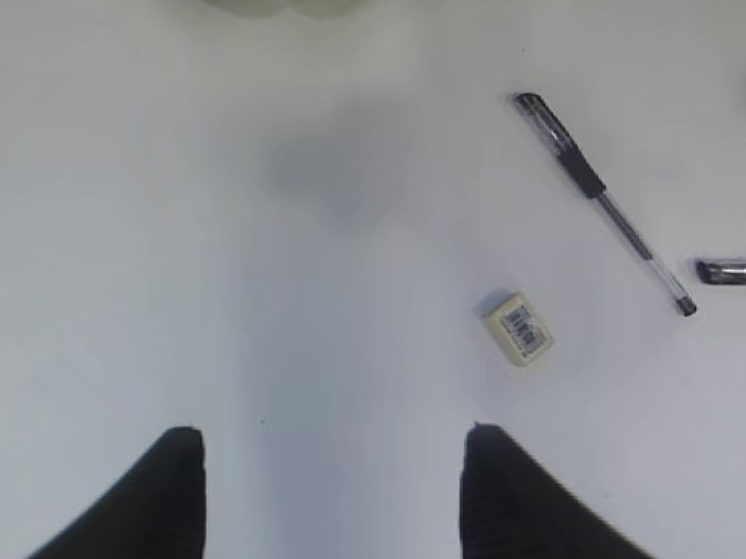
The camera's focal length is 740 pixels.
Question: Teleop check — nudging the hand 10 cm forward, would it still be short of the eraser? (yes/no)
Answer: Yes.

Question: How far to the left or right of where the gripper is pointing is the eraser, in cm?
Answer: right 9.4

